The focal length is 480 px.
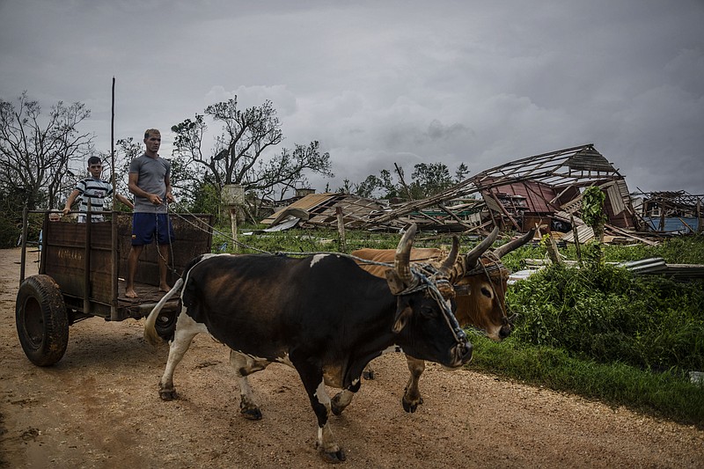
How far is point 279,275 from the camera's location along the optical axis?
416cm

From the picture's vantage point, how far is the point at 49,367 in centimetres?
549

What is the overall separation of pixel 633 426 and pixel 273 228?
2243 centimetres

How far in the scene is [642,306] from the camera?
6.53m

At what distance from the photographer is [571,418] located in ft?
15.0

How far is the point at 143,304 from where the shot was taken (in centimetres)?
513

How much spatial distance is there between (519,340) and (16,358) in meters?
6.47

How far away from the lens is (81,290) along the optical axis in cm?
564

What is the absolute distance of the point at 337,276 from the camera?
3918 millimetres

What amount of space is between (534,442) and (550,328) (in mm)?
2750

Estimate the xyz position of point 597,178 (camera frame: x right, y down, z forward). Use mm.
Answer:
(7541, -1733, 14711)

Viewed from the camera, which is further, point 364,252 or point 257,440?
point 364,252

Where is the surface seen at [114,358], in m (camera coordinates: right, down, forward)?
(-2.97, 1.56, 5.99)

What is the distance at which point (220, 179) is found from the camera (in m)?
35.9

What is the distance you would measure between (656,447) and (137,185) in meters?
5.76

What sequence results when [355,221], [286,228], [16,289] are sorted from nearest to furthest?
[16,289] → [355,221] → [286,228]

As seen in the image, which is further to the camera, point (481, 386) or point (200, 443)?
point (481, 386)

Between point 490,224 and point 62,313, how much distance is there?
54.4ft

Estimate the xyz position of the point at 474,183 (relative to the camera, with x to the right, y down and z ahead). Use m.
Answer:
(3.58, -1.49, 13.94)

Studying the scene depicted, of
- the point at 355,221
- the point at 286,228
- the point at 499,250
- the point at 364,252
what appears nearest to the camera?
the point at 499,250

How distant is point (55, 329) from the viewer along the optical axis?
521 centimetres

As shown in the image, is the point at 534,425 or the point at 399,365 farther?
the point at 399,365

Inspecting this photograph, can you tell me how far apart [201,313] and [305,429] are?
1.47m
